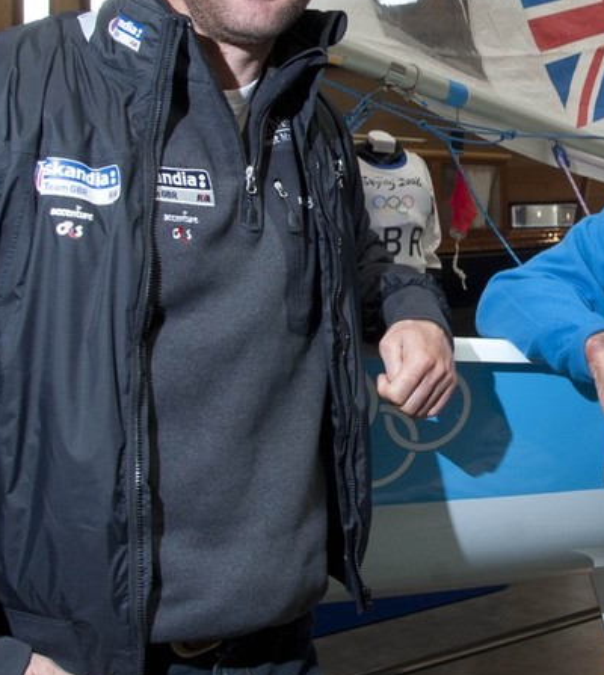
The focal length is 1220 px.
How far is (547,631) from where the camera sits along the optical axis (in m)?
2.97

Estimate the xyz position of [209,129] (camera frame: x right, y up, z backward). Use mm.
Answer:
(-81, 183, -1072)

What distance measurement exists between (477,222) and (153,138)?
7.13 metres

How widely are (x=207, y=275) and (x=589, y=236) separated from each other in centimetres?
64

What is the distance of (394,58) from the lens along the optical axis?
232cm

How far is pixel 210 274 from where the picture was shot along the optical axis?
1032mm

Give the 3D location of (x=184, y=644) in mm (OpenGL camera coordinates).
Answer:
(-93, -248, -1053)

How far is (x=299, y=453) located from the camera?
1075 millimetres

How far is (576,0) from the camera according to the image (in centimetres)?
271

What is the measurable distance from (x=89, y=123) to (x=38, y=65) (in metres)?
0.07

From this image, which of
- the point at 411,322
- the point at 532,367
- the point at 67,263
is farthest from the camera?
the point at 532,367

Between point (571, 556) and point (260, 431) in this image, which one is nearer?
point (260, 431)

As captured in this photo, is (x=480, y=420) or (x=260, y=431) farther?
(x=480, y=420)

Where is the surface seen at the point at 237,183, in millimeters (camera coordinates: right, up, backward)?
(-56, 135, -1067)

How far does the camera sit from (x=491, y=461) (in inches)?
64.0

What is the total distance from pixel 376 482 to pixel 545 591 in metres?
2.81

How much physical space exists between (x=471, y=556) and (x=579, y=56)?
4.80 feet

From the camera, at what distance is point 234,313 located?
104 cm

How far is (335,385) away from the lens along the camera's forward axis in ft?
3.68

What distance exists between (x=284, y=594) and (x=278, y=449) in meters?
0.12

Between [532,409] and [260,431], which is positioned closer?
[260,431]

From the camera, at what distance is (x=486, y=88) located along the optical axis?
252 cm

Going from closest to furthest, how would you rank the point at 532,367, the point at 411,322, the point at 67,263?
1. the point at 67,263
2. the point at 411,322
3. the point at 532,367
